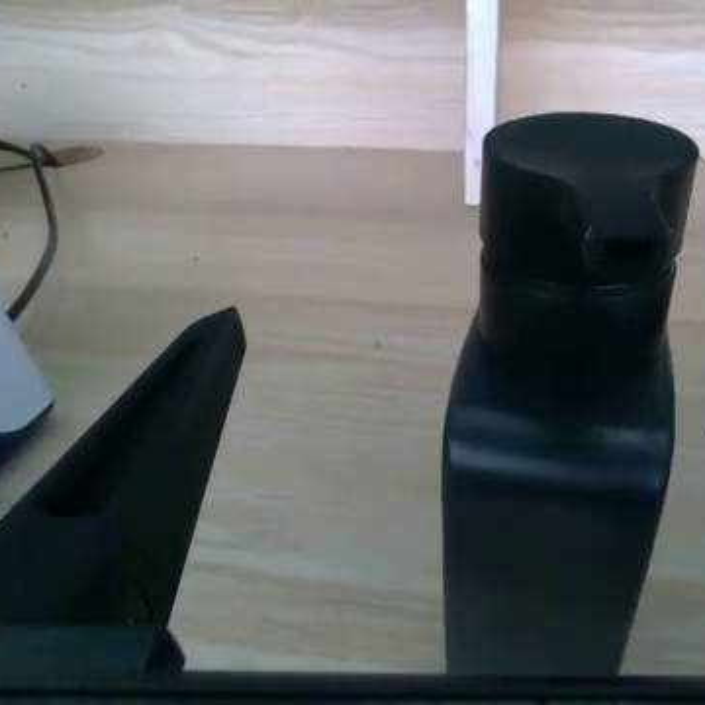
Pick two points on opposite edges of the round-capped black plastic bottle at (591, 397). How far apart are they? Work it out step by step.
True span ≈ 3.5 cm
Edge pixels: (450, 386), (675, 405)
Apparent span = √((675 - 450)² + (405 - 386)²) = 226 px
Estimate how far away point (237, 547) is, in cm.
20.4
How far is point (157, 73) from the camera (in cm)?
50.0
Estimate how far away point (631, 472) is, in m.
0.09
